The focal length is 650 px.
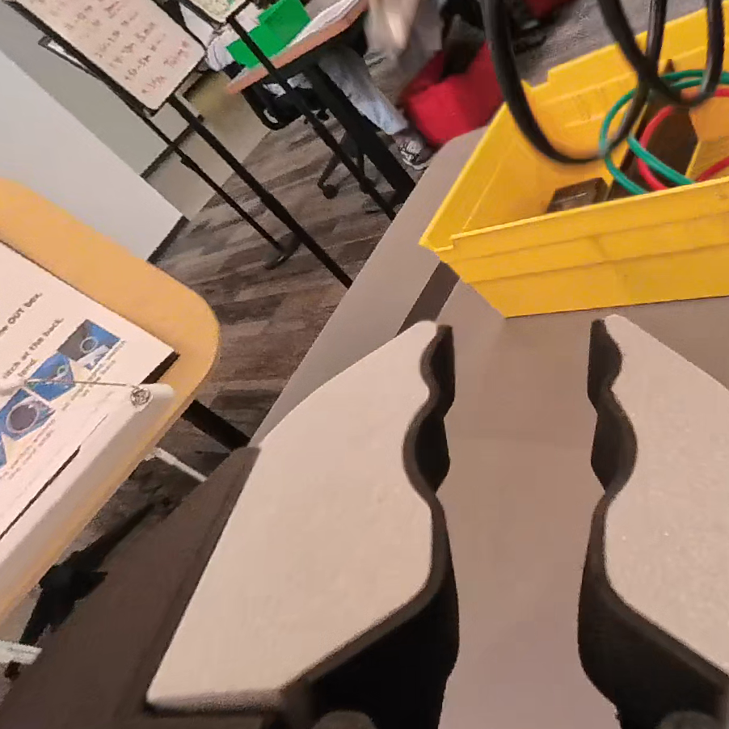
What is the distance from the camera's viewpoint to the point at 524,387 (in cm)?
47.7

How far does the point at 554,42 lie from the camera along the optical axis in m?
2.975

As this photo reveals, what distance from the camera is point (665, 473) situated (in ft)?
0.261

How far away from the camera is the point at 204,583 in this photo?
0.078 meters

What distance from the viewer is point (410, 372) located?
0.109 meters

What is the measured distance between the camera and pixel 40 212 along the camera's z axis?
0.524m

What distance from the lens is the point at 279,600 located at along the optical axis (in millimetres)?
75

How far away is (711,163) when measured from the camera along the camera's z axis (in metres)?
0.490

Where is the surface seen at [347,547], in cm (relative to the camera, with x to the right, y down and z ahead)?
(-0.1, 2.2, 7.9)

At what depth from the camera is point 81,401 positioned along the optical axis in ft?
1.506
